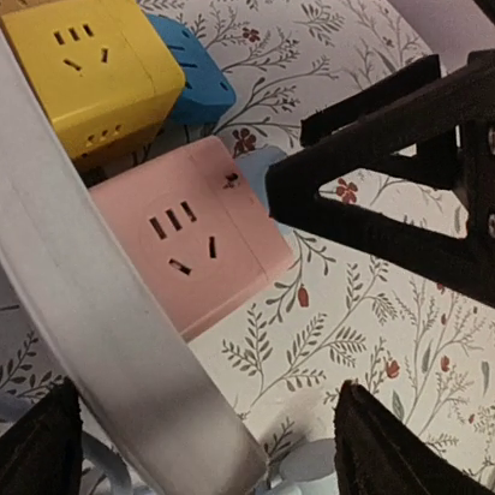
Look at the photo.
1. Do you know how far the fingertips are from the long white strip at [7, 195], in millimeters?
74 millimeters
